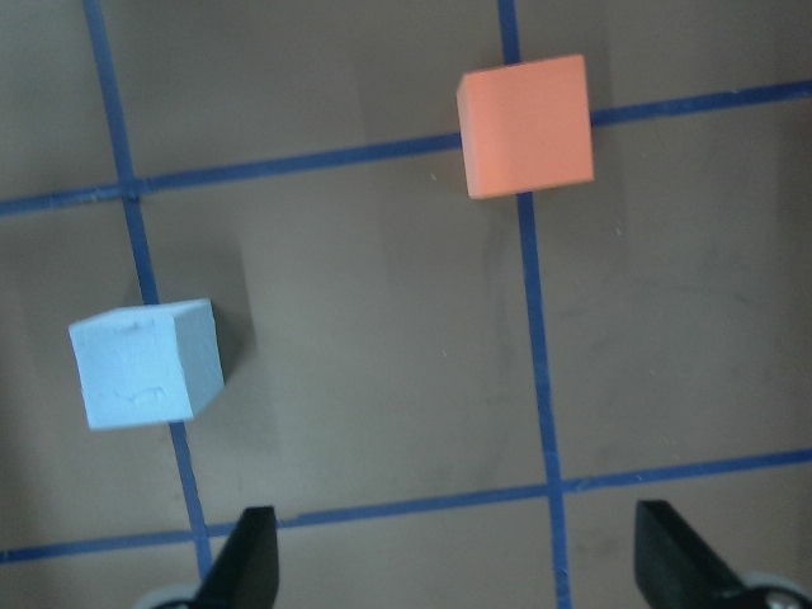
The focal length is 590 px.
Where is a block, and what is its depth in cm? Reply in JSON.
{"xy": [147, 360], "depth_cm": 34.5}
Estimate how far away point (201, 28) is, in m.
0.37
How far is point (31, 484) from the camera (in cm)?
42.8
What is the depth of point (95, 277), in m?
0.40
